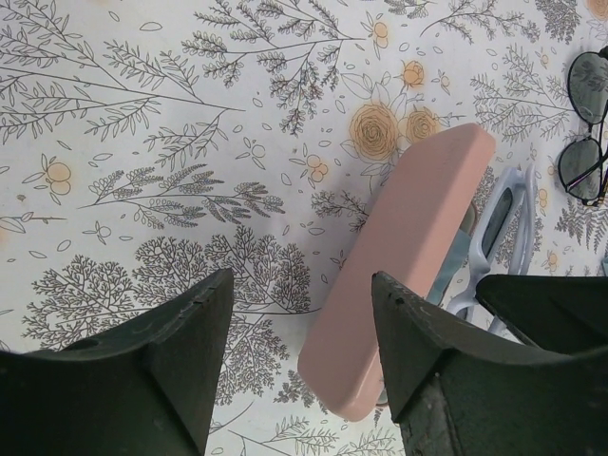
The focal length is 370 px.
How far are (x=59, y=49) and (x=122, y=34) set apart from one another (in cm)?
3.1

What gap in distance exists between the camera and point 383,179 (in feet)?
0.856

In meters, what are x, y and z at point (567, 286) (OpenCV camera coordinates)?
(0.133, 0.028, 0.186)

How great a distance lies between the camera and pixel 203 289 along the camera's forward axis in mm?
119

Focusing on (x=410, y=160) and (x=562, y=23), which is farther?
(x=562, y=23)

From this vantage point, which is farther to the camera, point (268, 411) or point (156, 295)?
point (268, 411)

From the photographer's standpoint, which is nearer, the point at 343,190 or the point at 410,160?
the point at 410,160

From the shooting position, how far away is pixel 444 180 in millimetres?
184

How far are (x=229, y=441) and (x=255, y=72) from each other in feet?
0.740

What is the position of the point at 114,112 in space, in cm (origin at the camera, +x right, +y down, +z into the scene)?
(-10.2, -6.3, 19.6)

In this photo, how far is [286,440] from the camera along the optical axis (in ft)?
0.784

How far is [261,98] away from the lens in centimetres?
22.6

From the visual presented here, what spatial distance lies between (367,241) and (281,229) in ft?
0.177

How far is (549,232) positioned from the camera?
1.081 ft

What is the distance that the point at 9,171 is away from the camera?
7.06 inches

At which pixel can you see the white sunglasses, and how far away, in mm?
(499,228), 220 mm

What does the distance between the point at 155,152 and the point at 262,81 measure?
78 millimetres

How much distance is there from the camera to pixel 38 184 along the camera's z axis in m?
0.184
